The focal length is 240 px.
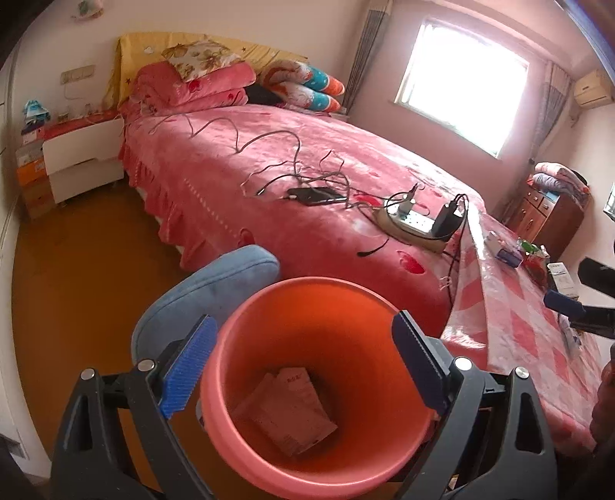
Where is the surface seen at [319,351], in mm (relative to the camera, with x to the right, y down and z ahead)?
(23, 152, 335)

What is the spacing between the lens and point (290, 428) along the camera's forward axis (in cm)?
28.1

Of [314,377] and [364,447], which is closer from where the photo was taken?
[364,447]

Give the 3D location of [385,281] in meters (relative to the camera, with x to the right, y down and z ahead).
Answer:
(0.122, 0.045, 0.339)

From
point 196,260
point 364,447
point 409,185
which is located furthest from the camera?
point 409,185

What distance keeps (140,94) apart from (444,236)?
5.172 feet

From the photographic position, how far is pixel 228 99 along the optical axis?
118.4 cm

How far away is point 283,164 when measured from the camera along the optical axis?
1.948 ft

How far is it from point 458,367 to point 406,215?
479 millimetres

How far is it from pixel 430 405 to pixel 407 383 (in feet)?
0.64

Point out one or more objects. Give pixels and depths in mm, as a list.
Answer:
- pink bed (269, 162): 585 mm
- power strip (415, 227): 456 mm
- blue cushioned seat (215, 285): 261 mm
- phone (315, 195): 489 mm
- pink bin (246, 319): 205 mm

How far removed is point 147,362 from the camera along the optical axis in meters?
0.07

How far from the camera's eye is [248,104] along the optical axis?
1417 millimetres

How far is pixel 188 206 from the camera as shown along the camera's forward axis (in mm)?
556

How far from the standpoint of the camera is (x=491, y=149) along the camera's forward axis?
1.87 m

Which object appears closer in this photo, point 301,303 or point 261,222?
point 301,303

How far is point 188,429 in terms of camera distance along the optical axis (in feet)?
1.39

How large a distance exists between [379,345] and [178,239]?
0.61 m
